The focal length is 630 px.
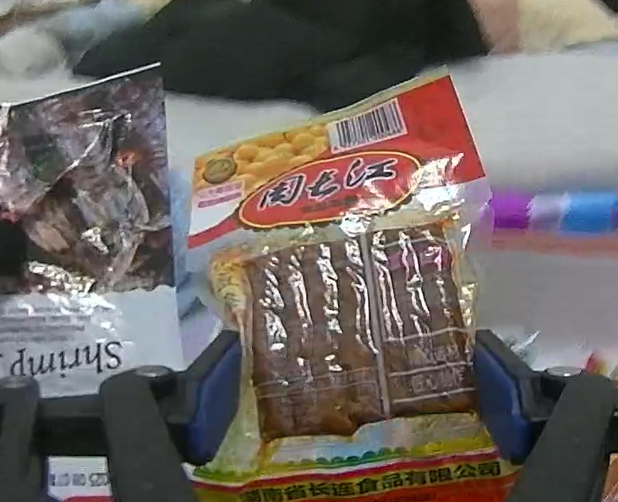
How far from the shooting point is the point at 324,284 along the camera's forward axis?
15.0 cm

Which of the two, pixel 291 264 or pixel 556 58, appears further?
pixel 556 58

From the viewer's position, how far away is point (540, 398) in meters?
0.093

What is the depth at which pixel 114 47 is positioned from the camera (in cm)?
95.3

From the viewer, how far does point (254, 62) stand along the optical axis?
0.878 meters

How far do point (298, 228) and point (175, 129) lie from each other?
692mm

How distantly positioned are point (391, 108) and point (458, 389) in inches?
3.53

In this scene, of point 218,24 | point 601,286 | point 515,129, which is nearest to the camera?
point 601,286

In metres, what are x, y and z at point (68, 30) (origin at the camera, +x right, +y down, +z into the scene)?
(-0.473, -0.415, 1.101)

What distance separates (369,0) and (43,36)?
0.610m

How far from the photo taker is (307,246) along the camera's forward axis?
15.9 cm

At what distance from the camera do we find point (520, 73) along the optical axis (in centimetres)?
95.4

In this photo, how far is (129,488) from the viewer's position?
66mm

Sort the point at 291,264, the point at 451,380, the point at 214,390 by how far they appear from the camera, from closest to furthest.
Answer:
the point at 214,390
the point at 451,380
the point at 291,264

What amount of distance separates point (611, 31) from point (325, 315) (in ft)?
4.116

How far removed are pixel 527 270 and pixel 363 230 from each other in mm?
382

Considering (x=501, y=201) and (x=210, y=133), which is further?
(x=210, y=133)

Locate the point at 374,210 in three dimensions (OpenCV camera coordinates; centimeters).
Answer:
(1.7, -1.1, 16.1)

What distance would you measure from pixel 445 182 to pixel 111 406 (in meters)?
0.107

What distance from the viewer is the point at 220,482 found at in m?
0.131

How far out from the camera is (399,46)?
97.2 cm

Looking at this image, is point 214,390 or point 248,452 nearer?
point 214,390

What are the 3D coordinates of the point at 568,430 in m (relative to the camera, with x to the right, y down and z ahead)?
(0.034, 0.024, 0.075)
